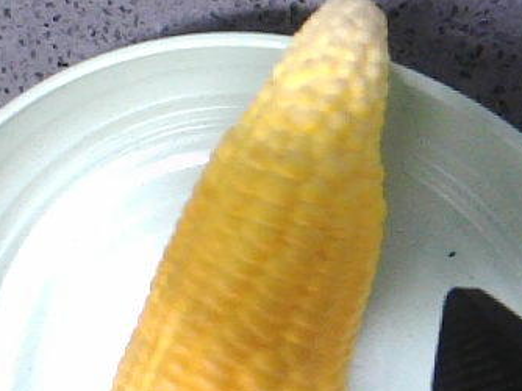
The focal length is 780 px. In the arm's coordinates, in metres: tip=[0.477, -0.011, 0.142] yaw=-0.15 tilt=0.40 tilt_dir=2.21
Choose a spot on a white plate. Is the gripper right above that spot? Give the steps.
White plate: at (53, 208)
Where the gripper would land: (260, 294)
Gap right in the picture ≈ -0.067 m
Gap up in the picture ≈ 0.005 m
Picture right, in the arm's axes = (cos(yaw), sin(yaw)) = (cos(-0.15), sin(-0.15)) = (0.989, -0.149)
Picture up, in the arm's axes = (-sin(yaw), cos(yaw)) = (0.149, 0.989)
Move = gap right · picture right + gap up · picture up = -0.067 · (0.989, -0.149) + 0.005 · (0.149, 0.989) = (-0.066, 0.015) m
Target = tip + move = (0.477, -0.011) + (-0.066, 0.015) = (0.411, 0.004) m
Length of the move = √((-0.066)² + 0.015²) = 0.068 m
Lined up (within 0.02 m)? 0.068 ≥ 0.02, so no
